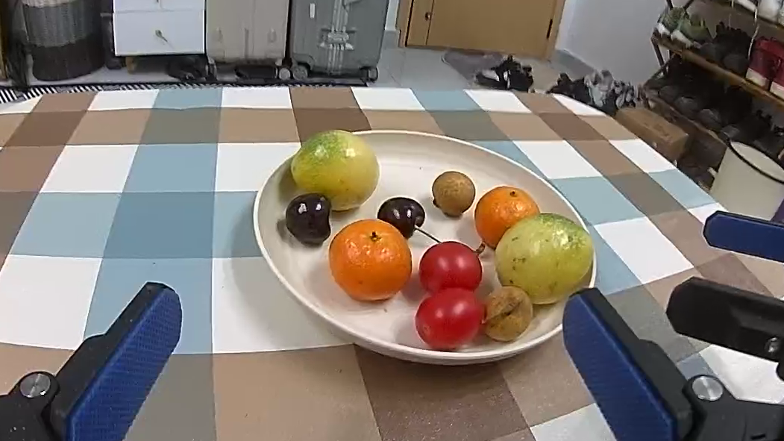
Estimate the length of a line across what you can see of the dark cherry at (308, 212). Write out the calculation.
Actual size ≈ 3.3 cm
Edges: (308, 193), (308, 244)
Apparent size = 244 − 193 = 51 px
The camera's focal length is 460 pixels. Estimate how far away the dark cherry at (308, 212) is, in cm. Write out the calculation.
Depth = focal length × actual size / apparent size = 460 × 3.3 / 51 = 29.8 cm
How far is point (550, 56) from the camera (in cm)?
272.3
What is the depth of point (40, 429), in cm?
4.9
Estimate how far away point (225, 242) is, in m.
0.296
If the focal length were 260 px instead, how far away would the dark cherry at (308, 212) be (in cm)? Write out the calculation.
Depth = focal length × actual size / apparent size = 260 × 3.3 / 51 = 16.8 cm
